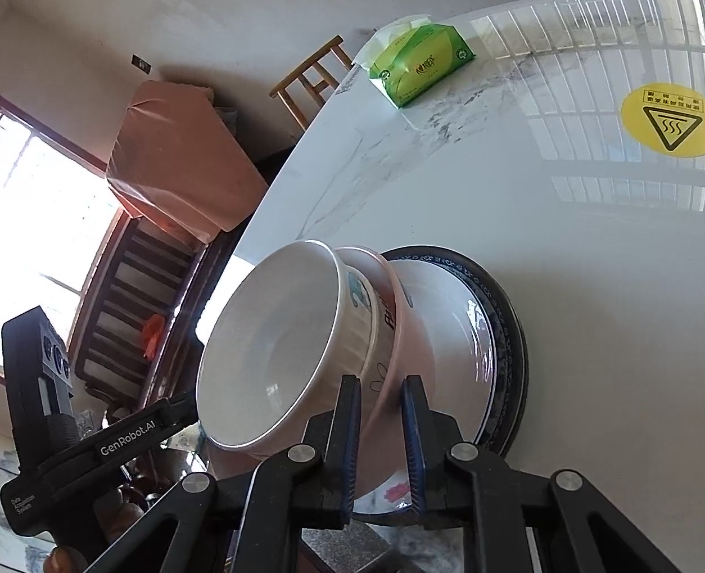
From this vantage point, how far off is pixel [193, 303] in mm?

2209 mm

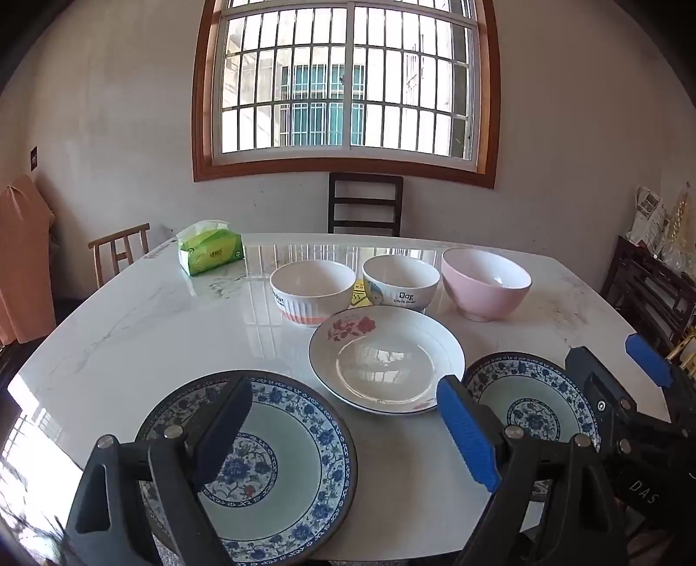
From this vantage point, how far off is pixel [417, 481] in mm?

169 mm

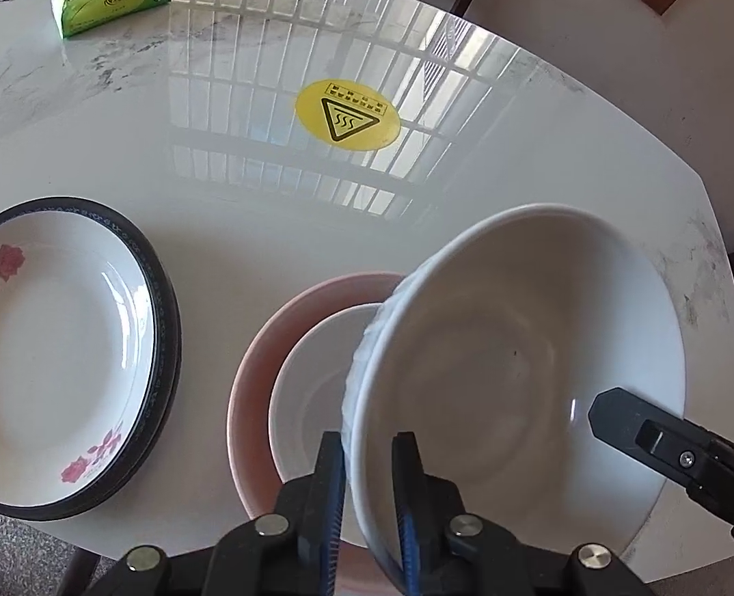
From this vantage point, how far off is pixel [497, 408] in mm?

157 mm

